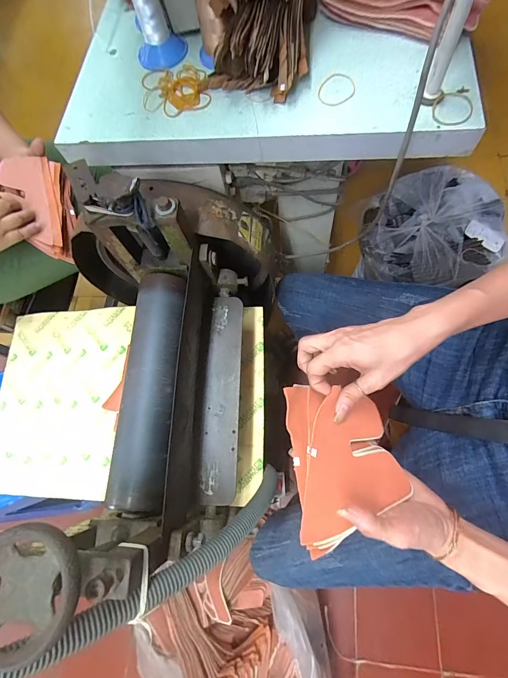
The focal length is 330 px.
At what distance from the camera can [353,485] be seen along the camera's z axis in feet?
1.021

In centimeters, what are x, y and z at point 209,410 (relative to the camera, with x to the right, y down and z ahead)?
(-6.4, 10.2, 46.6)

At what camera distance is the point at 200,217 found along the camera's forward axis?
0.443 meters

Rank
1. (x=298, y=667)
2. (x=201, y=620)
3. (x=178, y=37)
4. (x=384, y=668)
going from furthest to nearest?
1. (x=384, y=668)
2. (x=201, y=620)
3. (x=298, y=667)
4. (x=178, y=37)

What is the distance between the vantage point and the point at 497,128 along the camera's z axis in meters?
1.319

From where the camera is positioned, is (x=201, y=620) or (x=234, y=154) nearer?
(x=234, y=154)

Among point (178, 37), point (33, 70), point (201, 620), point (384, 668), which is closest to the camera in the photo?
point (178, 37)

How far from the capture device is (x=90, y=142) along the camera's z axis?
0.425 metres

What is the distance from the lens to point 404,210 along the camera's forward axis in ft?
3.221

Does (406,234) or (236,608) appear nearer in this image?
(236,608)

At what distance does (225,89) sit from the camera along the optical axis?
419 mm

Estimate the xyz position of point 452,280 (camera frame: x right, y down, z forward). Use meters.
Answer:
(0.519, -0.152, 0.852)

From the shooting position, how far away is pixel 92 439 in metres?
0.560

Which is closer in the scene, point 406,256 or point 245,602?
point 245,602

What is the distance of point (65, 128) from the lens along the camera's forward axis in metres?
0.436

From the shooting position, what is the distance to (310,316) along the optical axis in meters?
0.609

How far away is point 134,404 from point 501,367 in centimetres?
43.4

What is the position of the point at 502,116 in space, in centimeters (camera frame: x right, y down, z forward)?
(102.9, -92.3, 135.4)

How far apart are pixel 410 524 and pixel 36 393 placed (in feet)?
2.109

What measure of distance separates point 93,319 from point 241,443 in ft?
1.231

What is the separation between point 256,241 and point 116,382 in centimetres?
34.8

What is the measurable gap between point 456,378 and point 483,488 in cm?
13.0

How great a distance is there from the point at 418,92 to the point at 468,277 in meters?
0.644
